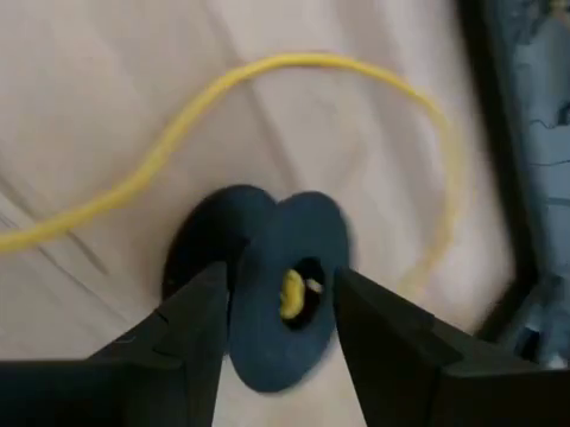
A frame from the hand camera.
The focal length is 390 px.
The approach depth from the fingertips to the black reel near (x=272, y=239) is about 0.022 metres.
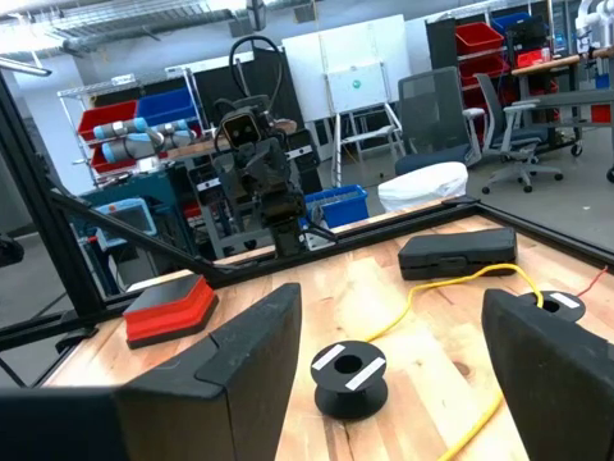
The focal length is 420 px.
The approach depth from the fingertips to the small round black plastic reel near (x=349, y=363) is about 0.217 metres.
